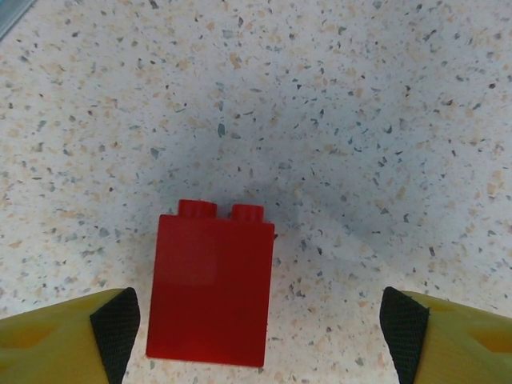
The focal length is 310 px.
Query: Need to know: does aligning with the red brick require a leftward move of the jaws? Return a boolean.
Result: true
